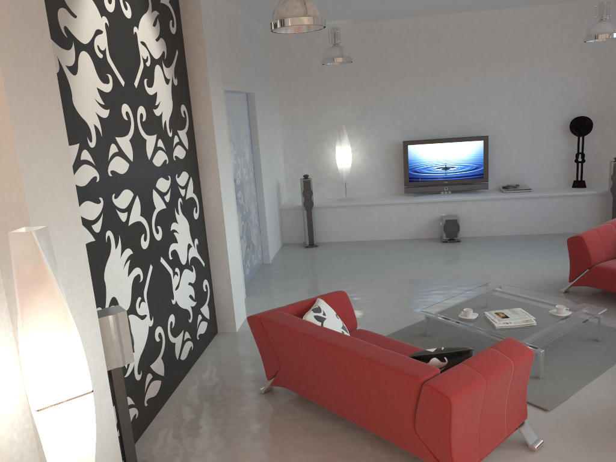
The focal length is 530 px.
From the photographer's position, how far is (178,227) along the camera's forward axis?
15.1 ft

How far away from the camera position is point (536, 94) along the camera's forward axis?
8.56 meters

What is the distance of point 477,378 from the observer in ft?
9.51

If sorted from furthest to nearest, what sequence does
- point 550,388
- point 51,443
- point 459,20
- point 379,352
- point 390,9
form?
1. point 459,20
2. point 390,9
3. point 550,388
4. point 379,352
5. point 51,443

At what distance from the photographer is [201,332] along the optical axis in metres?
5.07

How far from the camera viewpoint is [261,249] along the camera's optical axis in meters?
7.93

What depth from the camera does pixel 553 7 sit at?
8.25 meters

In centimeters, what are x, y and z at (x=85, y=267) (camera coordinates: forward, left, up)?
(283, 118, -20)

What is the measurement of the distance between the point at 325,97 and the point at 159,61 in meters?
5.00

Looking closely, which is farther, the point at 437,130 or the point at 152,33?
the point at 437,130

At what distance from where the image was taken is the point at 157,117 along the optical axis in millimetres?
4275

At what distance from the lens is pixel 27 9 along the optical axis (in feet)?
8.07

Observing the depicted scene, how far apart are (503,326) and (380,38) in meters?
5.83

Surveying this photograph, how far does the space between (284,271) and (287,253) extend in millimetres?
972

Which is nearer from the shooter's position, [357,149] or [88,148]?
[88,148]

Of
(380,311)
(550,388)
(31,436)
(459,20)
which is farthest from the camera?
(459,20)

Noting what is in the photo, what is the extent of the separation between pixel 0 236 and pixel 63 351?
0.67 metres

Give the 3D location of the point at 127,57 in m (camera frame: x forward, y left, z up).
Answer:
(3.82, 1.29, 1.24)

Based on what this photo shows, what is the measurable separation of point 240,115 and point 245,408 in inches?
165

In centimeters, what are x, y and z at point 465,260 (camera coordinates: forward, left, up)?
(738, -218, -40)

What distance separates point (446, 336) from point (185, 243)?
2.56m

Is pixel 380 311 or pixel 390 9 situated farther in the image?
pixel 390 9

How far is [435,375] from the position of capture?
2903mm
